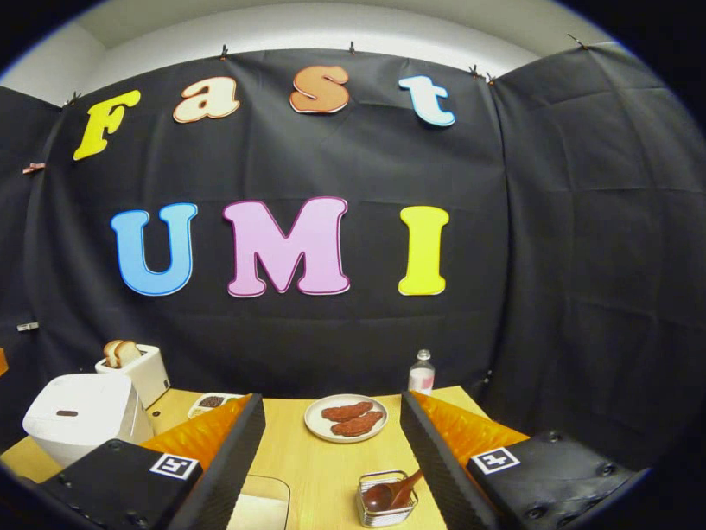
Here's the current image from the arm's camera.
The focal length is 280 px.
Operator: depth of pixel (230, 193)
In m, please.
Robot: 0.725 m
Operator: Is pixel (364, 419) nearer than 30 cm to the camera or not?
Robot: no
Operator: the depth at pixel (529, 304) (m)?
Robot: 0.855 m
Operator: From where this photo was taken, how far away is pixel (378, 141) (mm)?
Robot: 829 mm
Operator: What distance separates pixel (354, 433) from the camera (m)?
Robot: 0.519 m
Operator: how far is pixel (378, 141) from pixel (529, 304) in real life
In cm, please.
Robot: 82.3 cm
